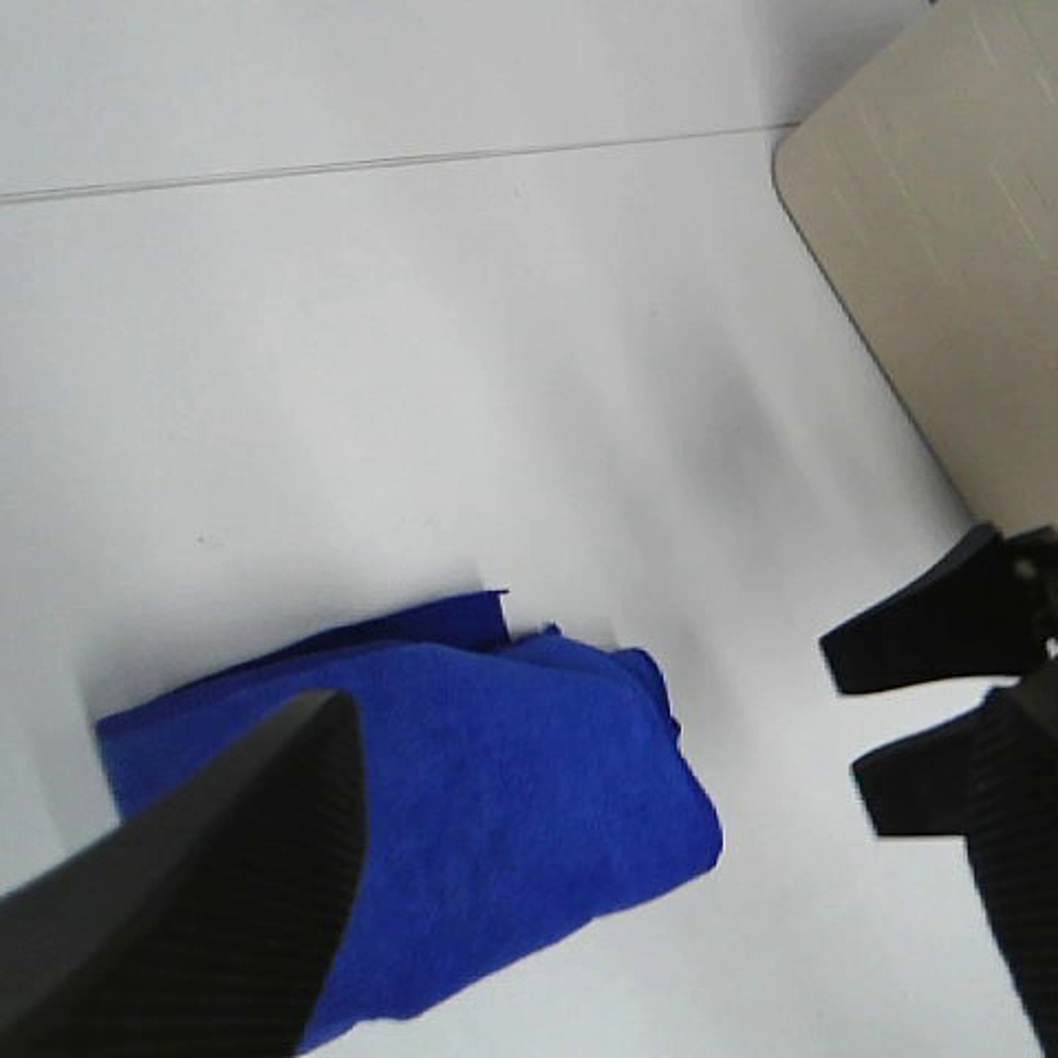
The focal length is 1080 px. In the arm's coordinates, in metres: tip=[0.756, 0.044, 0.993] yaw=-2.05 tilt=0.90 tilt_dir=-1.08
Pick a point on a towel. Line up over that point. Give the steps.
Towel: pixel (534, 799)
Where the gripper would land: (119, 822)
Offset right in the picture: about 0.111 m
Offset up in the picture: about 0.008 m
Picture right, in the arm's axes = (cos(yaw), sin(yaw)) = (cos(-2.05), sin(-2.05)) = (-0.461, -0.887)
Picture up, in the arm's axes = (-sin(yaw), cos(yaw)) = (0.887, -0.461)
Move = offset right * picture right + offset up * picture up = 0.111 * (-0.461, -0.887) + 0.008 * (0.887, -0.461) = (-0.044, -0.102) m
New position = tip + move = (0.756, 0.044) + (-0.044, -0.102) = (0.712, -0.058) m
Distance to move = sqrt((-0.044)^2 + (-0.102)^2) = 0.111 m
Lined up already (within 0.02 m)? 0.111 >= 0.02, so no
